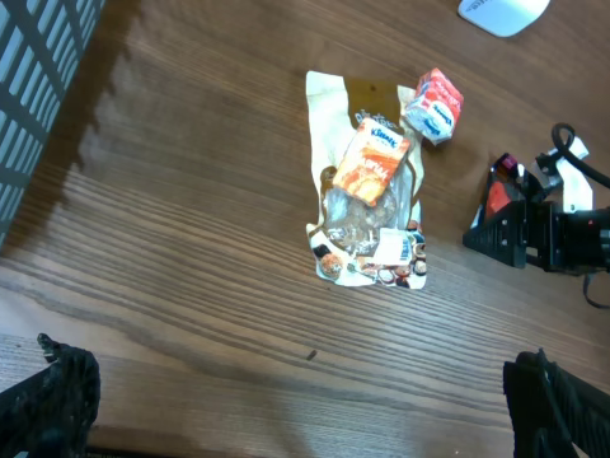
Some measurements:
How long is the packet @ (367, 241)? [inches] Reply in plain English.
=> Judging from the image, the packet @ (367, 241) is about 8.8 in long.
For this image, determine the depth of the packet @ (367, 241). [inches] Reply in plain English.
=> In camera coordinates, the packet @ (367, 241) has a depth of 17.1 in.
